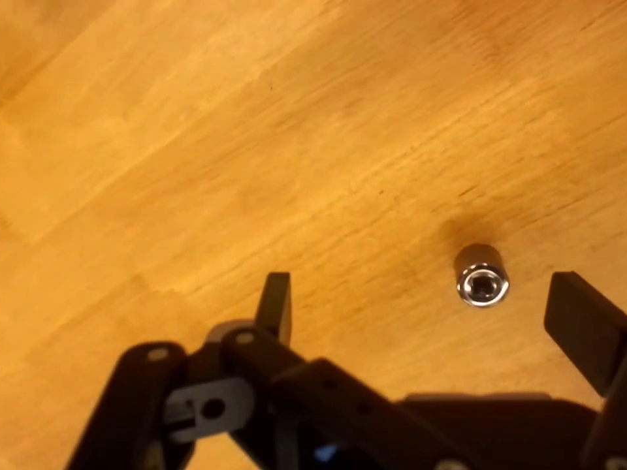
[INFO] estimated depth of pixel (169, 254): 32.8 cm
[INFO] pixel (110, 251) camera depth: 33.9 cm
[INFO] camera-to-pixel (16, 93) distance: 31.4 cm
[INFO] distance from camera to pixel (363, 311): 30.8 cm
